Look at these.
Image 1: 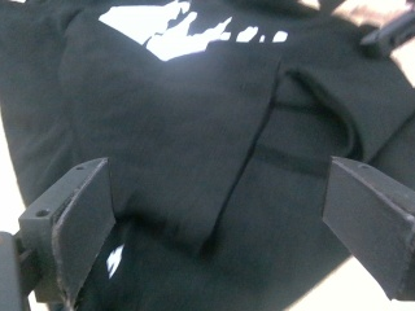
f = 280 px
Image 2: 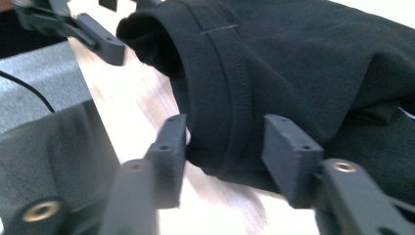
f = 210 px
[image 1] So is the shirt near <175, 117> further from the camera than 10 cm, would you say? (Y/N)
Y
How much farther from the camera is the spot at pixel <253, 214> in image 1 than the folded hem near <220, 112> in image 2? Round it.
4 cm
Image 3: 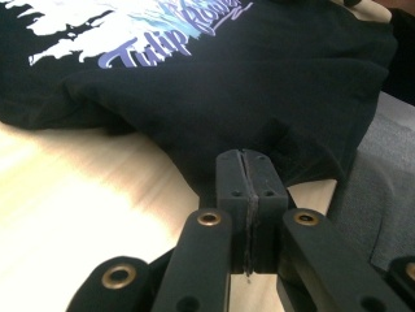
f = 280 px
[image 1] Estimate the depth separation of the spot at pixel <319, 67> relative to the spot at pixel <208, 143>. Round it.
Approximately 6 cm
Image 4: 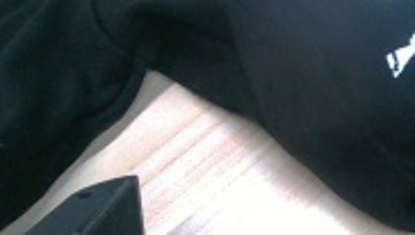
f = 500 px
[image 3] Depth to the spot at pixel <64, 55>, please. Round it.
Approximately 19 cm
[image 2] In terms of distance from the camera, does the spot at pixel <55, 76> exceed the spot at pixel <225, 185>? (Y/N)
Y
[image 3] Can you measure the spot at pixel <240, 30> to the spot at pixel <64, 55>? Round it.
Approximately 15 cm
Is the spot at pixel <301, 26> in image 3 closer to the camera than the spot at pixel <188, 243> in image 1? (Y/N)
N
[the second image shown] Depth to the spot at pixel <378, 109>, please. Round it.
Approximately 14 cm
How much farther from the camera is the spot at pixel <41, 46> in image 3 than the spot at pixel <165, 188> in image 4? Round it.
7 cm
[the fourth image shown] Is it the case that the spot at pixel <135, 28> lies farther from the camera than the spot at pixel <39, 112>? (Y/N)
Y
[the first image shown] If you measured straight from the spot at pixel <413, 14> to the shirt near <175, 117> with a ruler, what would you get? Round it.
Approximately 20 cm
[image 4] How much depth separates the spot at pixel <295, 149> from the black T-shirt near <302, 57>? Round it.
Approximately 2 cm
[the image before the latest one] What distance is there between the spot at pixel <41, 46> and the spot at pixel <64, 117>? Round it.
Approximately 8 cm
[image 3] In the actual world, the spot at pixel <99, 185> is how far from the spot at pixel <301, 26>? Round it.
Approximately 26 cm
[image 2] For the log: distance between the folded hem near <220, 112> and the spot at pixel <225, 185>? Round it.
Approximately 5 cm
